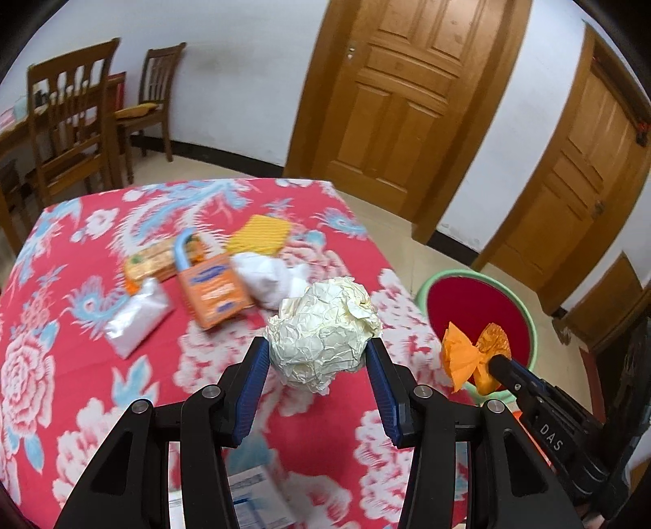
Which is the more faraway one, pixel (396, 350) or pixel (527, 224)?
pixel (527, 224)
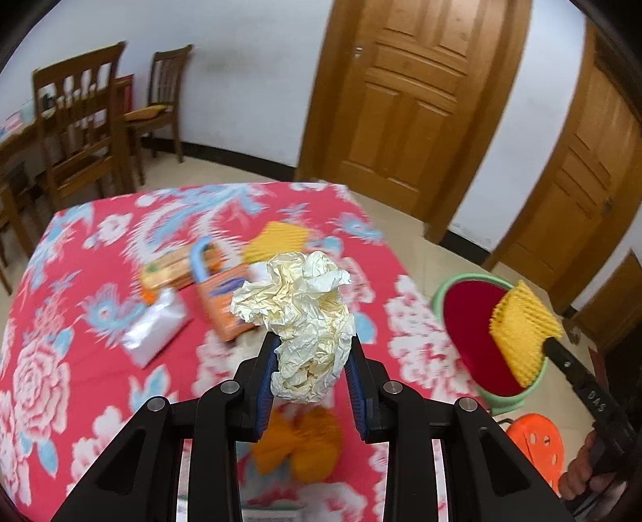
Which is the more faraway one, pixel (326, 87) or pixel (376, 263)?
pixel (326, 87)
